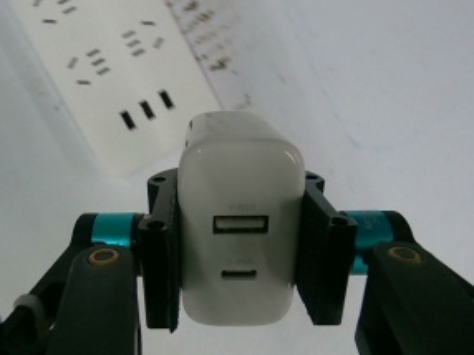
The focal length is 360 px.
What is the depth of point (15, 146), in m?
0.25
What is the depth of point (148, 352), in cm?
27.3
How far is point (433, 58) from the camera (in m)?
0.28
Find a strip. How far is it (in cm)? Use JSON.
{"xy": [120, 75], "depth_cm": 22.9}
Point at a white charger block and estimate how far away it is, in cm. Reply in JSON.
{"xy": [241, 218], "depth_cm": 9.4}
